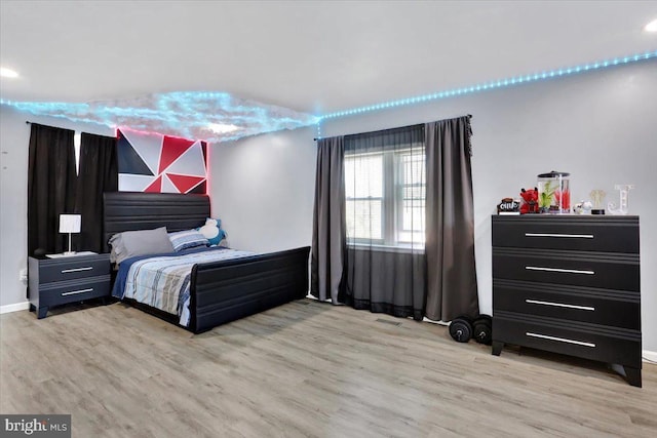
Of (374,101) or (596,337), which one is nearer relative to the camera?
(596,337)

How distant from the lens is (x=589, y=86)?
108 inches

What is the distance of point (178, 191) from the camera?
532cm

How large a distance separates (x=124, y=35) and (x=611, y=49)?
3.51 m

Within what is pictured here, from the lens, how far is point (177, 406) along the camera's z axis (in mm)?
2008

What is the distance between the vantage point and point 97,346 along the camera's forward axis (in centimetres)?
287

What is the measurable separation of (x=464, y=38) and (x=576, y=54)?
3.30 ft

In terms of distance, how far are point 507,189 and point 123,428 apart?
3.47 metres

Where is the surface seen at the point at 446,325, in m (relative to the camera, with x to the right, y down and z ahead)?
(1.24, 1.13, 3.41)

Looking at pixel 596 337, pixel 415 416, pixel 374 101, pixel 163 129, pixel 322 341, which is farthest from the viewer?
pixel 163 129

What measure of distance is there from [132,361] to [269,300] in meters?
1.56

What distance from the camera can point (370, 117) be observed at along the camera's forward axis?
3930 mm

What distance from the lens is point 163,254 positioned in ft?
14.5

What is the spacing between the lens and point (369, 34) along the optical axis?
2178mm

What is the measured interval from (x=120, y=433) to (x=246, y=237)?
3.55m

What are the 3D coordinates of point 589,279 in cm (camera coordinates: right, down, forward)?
(191, 44, 236)

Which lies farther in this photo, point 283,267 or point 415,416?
point 283,267

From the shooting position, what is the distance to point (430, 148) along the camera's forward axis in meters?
3.43

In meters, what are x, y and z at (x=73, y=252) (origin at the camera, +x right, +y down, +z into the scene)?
(-3.13, 0.42, 3.95)

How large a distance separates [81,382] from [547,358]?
356 cm

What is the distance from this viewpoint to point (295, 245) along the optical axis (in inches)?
183

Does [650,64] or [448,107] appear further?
[448,107]

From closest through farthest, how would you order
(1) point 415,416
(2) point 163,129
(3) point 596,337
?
(1) point 415,416 → (3) point 596,337 → (2) point 163,129
